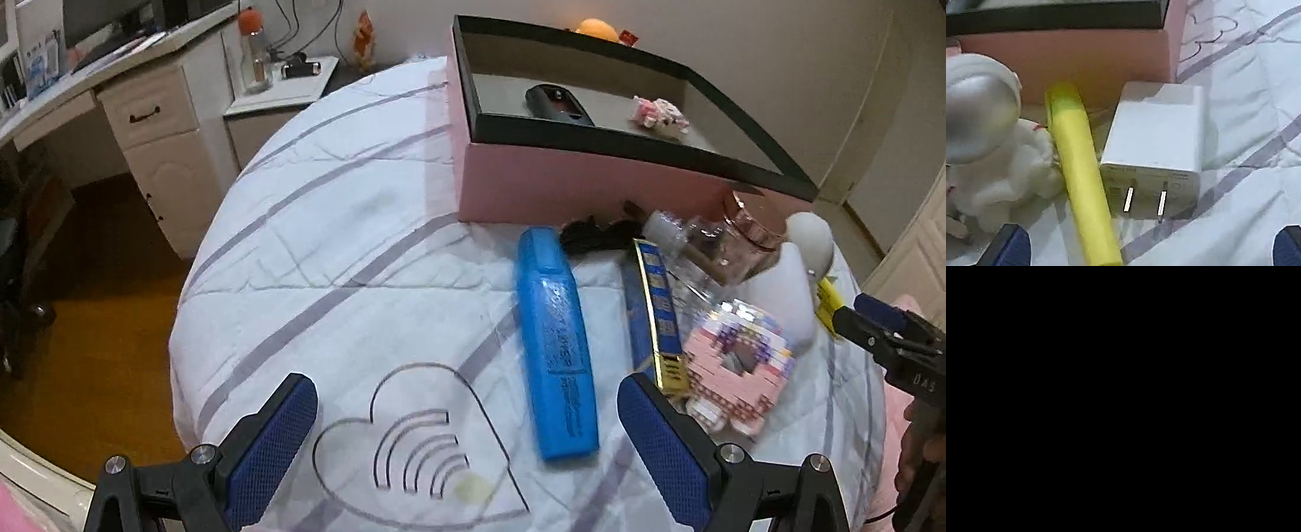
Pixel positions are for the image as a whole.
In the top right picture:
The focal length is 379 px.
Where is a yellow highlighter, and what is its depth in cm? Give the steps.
Pixel: (1087, 185)
Edges: (1067, 196), (1104, 186)
Size in pixels = √((1104 - 1067)² + (196 - 186)²) = 38 px
Real size ≈ 1.4 cm
Distance from the camera = focal length · real size / size in pixels = 379 · 1.4 / 38 = 14.0 cm
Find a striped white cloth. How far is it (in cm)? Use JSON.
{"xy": [1279, 93], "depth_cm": 18.7}
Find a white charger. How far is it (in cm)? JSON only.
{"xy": [1157, 143], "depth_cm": 14.7}
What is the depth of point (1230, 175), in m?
0.156
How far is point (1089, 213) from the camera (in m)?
0.125
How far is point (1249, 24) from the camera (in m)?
0.234
